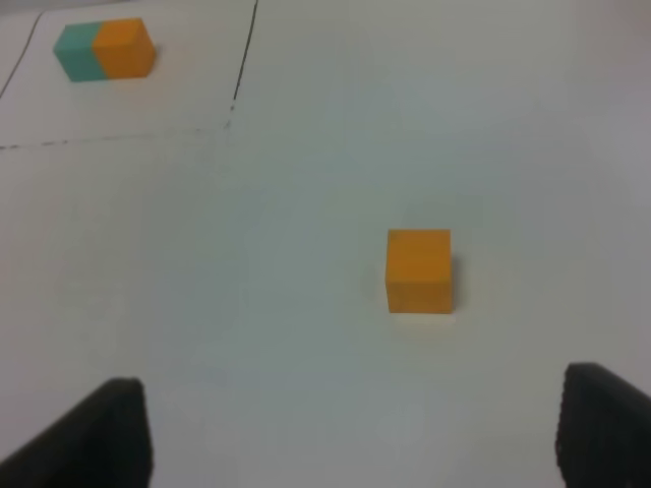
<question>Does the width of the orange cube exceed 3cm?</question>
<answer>Yes</answer>
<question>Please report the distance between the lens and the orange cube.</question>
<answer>37.8cm</answer>
